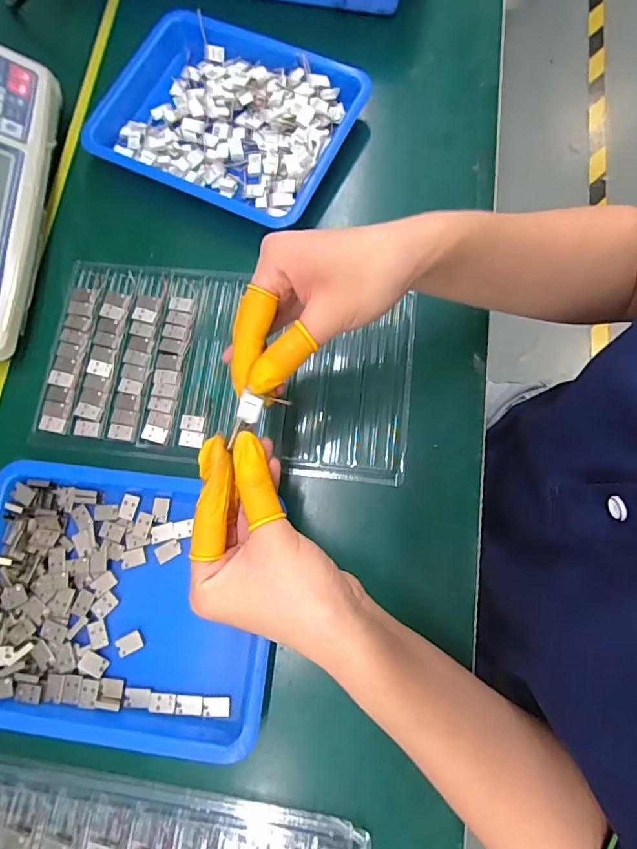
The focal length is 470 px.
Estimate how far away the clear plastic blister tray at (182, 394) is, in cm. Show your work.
Endpoints: (50, 355), (411, 394)
Physical span ~ 29.3 cm
Apparent span = sqrt((411 - 50)**2 + (394 - 355)**2) = 363 px
Distance from the camera = focal length * physical span / apparent span = 470 * 29.3 / 363 = 37.9 cm
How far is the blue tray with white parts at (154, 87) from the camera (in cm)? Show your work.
Endpoints: (122, 70), (334, 157)
Physical span ~ 20.6 cm
Apparent span = sqrt((334 - 122)**2 + (157 - 70)**2) = 229 px
Distance from the camera = focal length * physical span / apparent span = 470 * 20.6 / 229 = 42.3 cm
